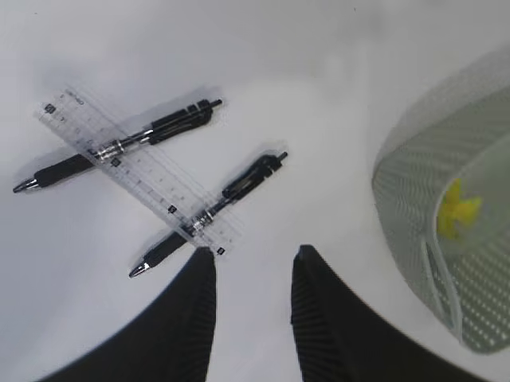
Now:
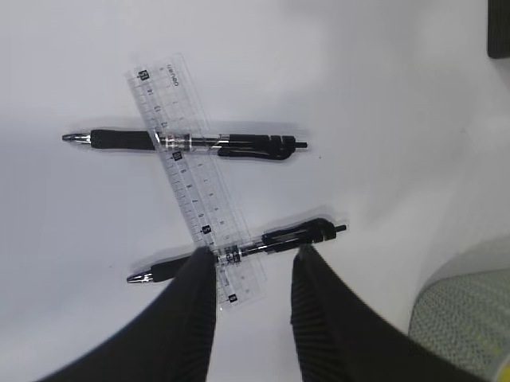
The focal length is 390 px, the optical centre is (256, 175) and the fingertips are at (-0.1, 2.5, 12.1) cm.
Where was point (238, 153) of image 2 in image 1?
[166, 135]
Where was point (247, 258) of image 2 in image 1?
[217, 215]
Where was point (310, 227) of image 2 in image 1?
[257, 167]
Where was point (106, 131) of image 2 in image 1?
[46, 169]
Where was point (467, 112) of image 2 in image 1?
out of view
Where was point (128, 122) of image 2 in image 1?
[59, 153]
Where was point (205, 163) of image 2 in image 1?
[142, 157]
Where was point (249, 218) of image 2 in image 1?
[204, 182]
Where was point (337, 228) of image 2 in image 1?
[280, 157]
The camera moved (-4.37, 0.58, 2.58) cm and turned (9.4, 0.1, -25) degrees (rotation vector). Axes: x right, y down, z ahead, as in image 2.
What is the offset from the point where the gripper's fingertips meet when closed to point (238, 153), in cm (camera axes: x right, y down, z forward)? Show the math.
Match in image 1: (166, 135)
Lens distortion: small
With the camera's turn undone = (166, 135) rotated by (-9.4, -0.1, 25) degrees = (178, 163)
Disparity in x = 178 − 238 = -60 px
Pixels from centre = 178 − 256 = -78 px
Depth = (focal length × move right − pixels from centre × move ahead) / disparity = (390 × (-4.37) − (-78) × 2.58) / (-60) = (-1704.3 − (-201.24)) / (-60) = -1503.06 / (-60) = 25.1 cm
Right of the camera = (x − centre x) × depth / focal length = (238 − 256) × 25.1 / 390 = -1.2 cm
Down from the camera = (y − centre y) × depth / focal length = (153 − 175) × 25.1 / 390 = -1.4 cm
From the fingertips = (right, down, depth) − fingertips = (-1.2, -1.4, 25.1) − (-0.1, 2.5, 12.1) = (-1.1, -3.9, 13.0) cm
Would the fingertips close on that exact spot? no
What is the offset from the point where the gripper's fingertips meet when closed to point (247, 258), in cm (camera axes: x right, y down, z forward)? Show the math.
Match in image 1: (217, 215)
Lens distortion: small
With the camera's turn undone = (217, 215) rotated by (-9.4, -0.1, 25) degrees = (188, 258)
Disparity in x = 188 − 247 = -59 px
Pixels from centre = 188 − 256 = -68 px
Depth = (focal length × move right − pixels from centre × move ahead) / disparity = (390 × (-4.37) − (-68) × 2.58) / (-59) = (-1704.3 − (-175.44)) / (-59) = -1528.86 / (-59) = 25.9 cm
Right of the camera = (x − centre x) × depth / focal length = (247 − 256) × 25.9 / 390 = -0.6 cm
Down from the camera = (y − centre y) × depth / focal length = (258 − 175) × 25.9 / 390 = 5.5 cm
From the fingertips = (right, down, depth) − fingertips = (-0.6, 5.5, 25.9) − (-0.1, 2.5, 12.1) = (-0.5, 3.0, 13.8) cm
Would the fingertips close on that exact spot? no
